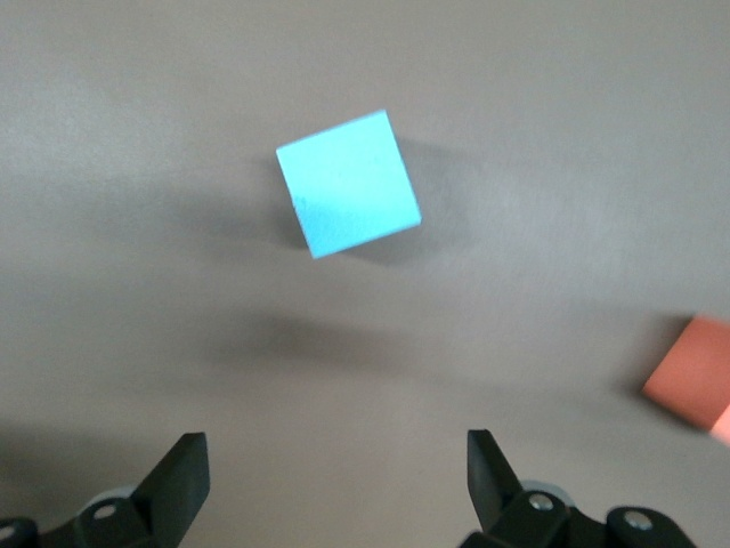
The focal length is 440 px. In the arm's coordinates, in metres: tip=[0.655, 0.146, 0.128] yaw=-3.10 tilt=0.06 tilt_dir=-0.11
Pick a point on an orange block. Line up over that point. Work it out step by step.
Orange block: at (690, 381)
Spot straight below the gripper: (361, 344)
Error right in the picture ≈ 0.198 m
Error up in the picture ≈ -0.016 m
Picture right, in the arm's axes = (cos(yaw), sin(yaw)) = (cos(-3.10), sin(-3.10)) = (-0.999, -0.042)
Picture up, in the arm's axes = (-sin(yaw), cos(yaw)) = (0.042, -0.999)
Move = error right * picture right + error up * picture up = 0.198 * (-0.999, -0.042) + (-0.016) * (0.042, -0.999) = (-0.198, 0.008) m
New position = tip + move = (0.655, 0.146) + (-0.198, 0.008) = (0.457, 0.154) m
Length of the move = sqrt((-0.198)^2 + 0.008^2) = 0.198 m
Lined up already (within 0.02 m)? 0.198 >= 0.02, so no
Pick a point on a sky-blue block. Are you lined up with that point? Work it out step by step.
Sky-blue block: at (354, 199)
Spot straight below the gripper: (361, 344)
Error right in the picture ≈ 0.002 m
Error up in the picture ≈ 0.092 m
Picture right, in the arm's axes = (cos(yaw), sin(yaw)) = (cos(-3.10), sin(-3.10)) = (-0.999, -0.042)
Picture up, in the arm's axes = (-sin(yaw), cos(yaw)) = (0.042, -0.999)
Move = error right * picture right + error up * picture up = 0.002 * (-0.999, -0.042) + 0.092 * (0.042, -0.999) = (0.002, -0.092) m
New position = tip + move = (0.655, 0.146) + (0.002, -0.092) = (0.657, 0.054) m
Length of the move = sqrt(0.002^2 + (-0.092)^2) = 0.092 m
Lined up (within 0.02 m)? 0.092 >= 0.02, so no
